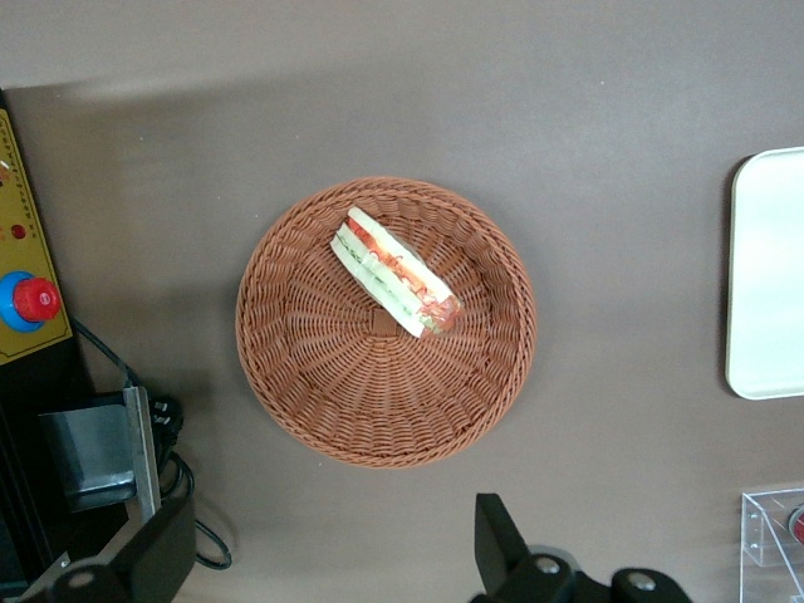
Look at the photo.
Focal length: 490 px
If an opening were sized for the basket seen at column 364, row 390 but the sandwich needed to pass through, would it be too wide or too narrow?
Answer:
Too wide
Claim one: the basket seen at column 364, row 390 is longer than the sandwich. Claim two: the basket seen at column 364, row 390 is shorter than the sandwich. Which one can be accepted, claim two or claim one?
Answer:
Claim one
